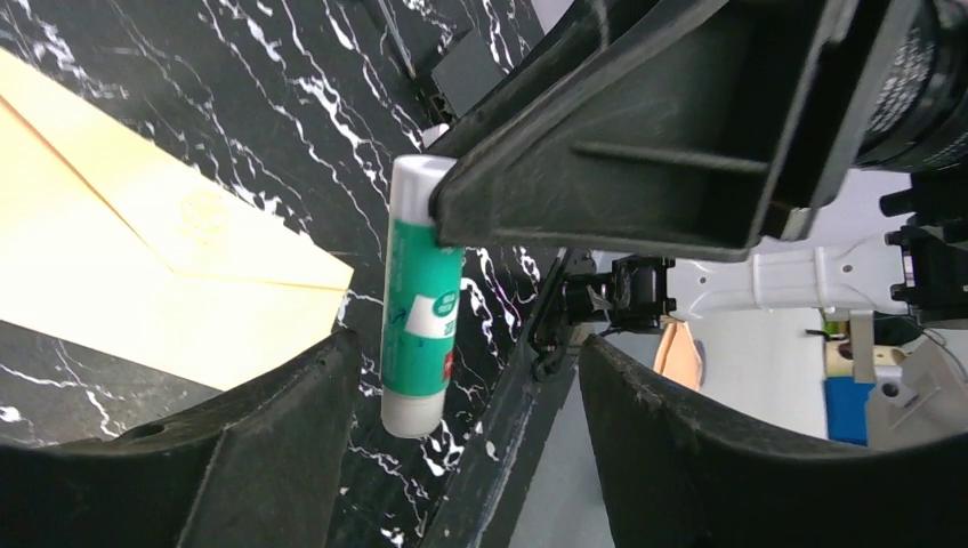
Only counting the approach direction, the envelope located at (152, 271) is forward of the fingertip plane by 8.9 cm.
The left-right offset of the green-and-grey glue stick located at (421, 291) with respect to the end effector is 1.0 cm to the left.
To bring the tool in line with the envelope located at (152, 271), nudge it left.
